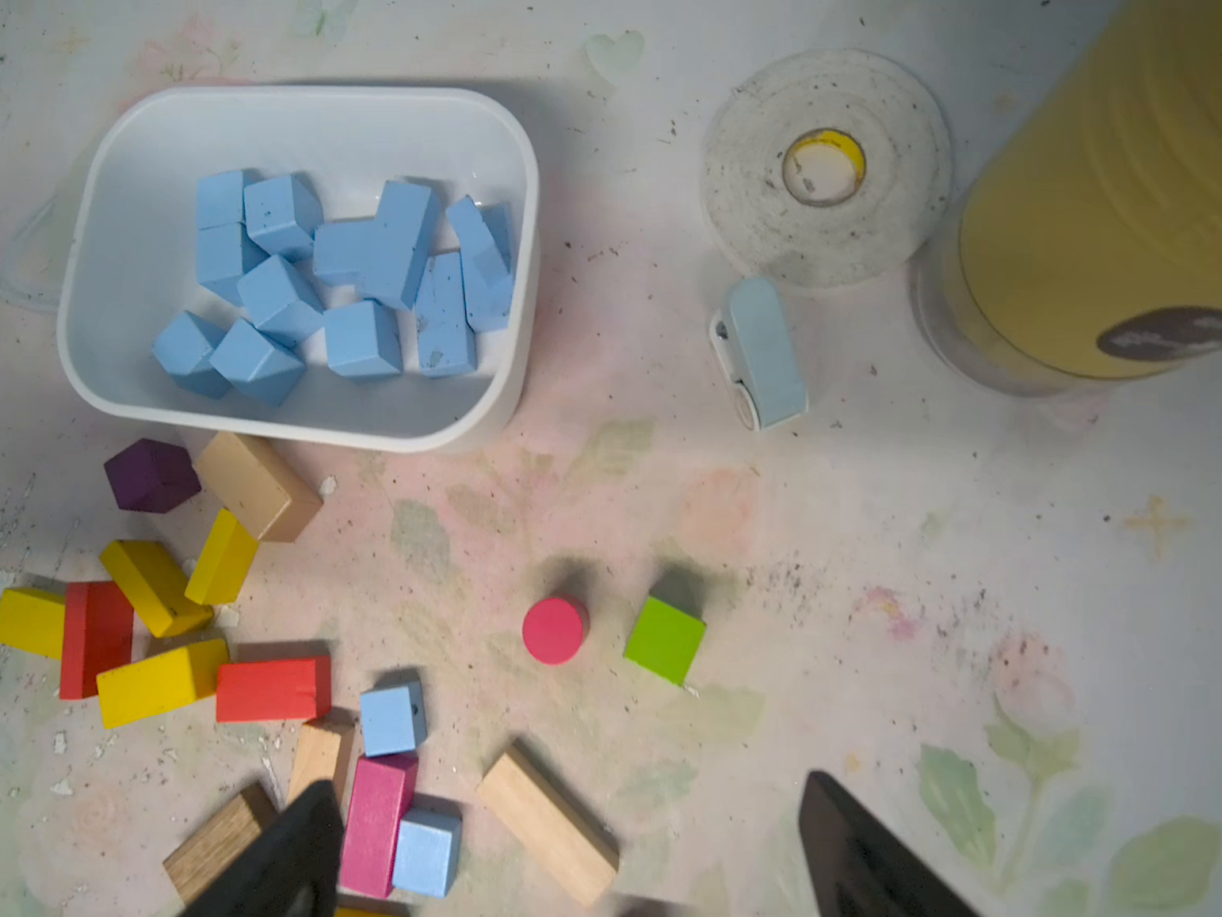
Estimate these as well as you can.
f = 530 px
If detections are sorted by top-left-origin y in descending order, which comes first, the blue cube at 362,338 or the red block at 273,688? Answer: the red block
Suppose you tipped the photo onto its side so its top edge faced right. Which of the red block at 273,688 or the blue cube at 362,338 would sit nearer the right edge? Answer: the blue cube
